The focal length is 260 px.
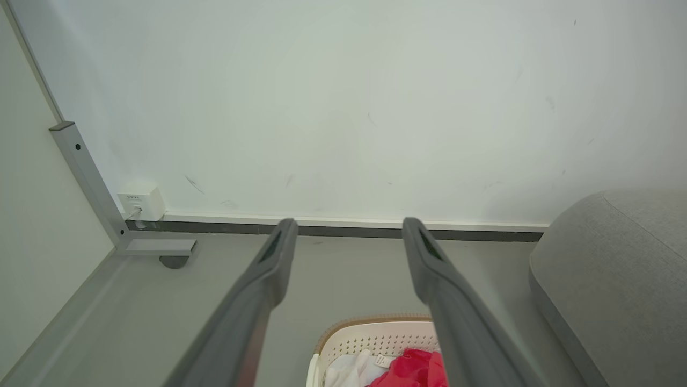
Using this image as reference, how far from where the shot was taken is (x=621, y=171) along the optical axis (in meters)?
0.717

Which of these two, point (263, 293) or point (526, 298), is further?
point (526, 298)

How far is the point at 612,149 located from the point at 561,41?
0.361 m

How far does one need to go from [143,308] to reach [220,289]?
6.84 inches

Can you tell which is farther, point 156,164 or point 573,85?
point 156,164

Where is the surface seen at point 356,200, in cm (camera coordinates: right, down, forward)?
(3.6, -1.5, 76.5)

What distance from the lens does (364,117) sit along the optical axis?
0.629 metres

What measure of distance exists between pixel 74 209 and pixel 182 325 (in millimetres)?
332

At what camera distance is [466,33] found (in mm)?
530

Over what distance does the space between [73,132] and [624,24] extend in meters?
1.156

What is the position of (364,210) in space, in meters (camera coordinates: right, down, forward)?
(0.063, 0.015, 0.786)

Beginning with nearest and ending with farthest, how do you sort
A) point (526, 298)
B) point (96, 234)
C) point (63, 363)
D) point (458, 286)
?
point (458, 286)
point (63, 363)
point (96, 234)
point (526, 298)

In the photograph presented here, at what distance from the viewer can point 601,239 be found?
1.481ft

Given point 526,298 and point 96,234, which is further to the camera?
point 526,298

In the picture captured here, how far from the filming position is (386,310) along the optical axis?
0.626 m

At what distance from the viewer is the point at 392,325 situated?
45.6cm

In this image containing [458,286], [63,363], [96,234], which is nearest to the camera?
[458,286]

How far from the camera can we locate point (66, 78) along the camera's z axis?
561mm

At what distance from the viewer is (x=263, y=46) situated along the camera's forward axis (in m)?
0.541

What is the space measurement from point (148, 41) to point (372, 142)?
534mm

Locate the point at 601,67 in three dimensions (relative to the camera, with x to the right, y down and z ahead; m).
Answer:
(0.587, -0.314, 0.564)

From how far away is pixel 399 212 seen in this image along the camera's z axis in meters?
0.790

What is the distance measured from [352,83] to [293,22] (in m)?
0.166
